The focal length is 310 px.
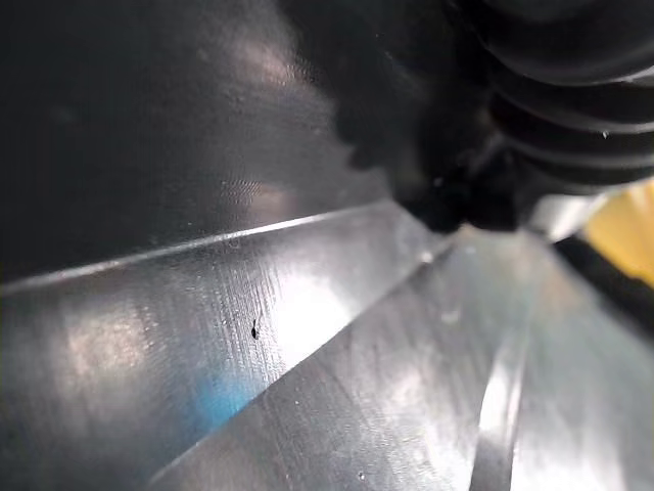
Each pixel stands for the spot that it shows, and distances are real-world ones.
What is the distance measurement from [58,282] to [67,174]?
4.3cm

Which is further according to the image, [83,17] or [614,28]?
[614,28]

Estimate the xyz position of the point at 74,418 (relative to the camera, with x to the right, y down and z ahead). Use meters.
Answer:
(-0.082, 0.051, 0.097)

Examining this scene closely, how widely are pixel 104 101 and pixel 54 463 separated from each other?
0.342 feet

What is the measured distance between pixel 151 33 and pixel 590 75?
132 millimetres

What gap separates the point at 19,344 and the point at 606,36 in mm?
202

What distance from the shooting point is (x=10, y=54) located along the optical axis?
0.063 m

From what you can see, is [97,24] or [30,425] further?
[30,425]

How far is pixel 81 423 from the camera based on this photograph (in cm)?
9.7

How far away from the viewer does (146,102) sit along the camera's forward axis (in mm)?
86

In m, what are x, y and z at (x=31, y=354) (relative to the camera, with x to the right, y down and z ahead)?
(-0.096, 0.031, 0.097)

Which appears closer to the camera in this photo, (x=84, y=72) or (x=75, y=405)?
(x=84, y=72)

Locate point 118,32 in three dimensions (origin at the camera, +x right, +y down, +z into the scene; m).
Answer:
(-0.050, -0.051, 0.070)

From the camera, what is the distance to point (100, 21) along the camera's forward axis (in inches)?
2.50

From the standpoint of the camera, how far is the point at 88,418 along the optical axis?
0.099 meters

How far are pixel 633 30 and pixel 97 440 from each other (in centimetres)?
19.8

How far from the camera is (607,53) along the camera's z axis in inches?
3.62

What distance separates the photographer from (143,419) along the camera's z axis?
10.5 cm

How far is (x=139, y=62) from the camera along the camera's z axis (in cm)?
7.7

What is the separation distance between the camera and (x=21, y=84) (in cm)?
6.8

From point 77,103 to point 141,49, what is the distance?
0.022 m
